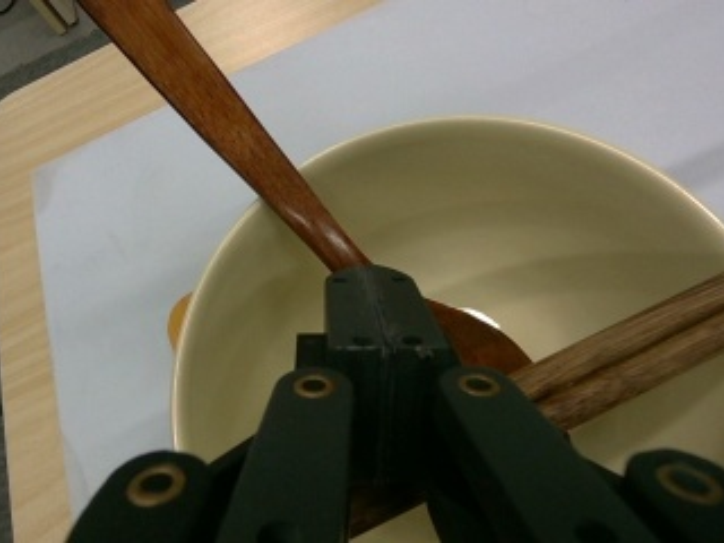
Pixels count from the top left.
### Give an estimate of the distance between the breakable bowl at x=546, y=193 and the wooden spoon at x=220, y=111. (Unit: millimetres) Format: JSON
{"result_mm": 83}

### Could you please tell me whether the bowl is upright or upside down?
It is upright.

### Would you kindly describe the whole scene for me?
A large cream-coloured bowl sits on a white sheet that covers part of a light wooden table. A brown wooden spoon and what look like wooden chopsticks rest in the bowl. The dark gripper reaches in from the bottom of the view.

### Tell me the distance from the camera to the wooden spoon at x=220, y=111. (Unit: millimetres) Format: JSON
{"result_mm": 113}

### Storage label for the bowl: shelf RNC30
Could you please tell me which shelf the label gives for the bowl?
The label says the bowl should go on shelf RNC30.

